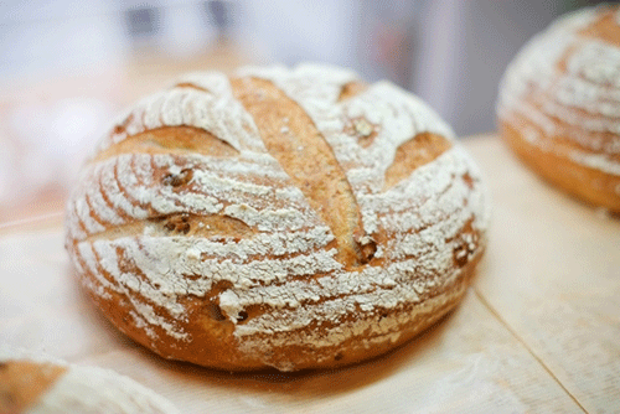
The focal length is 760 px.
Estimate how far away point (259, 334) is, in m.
0.374
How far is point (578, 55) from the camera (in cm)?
52.5
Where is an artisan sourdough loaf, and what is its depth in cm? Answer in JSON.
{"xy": [275, 221], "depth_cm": 37.6}
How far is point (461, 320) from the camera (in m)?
0.429
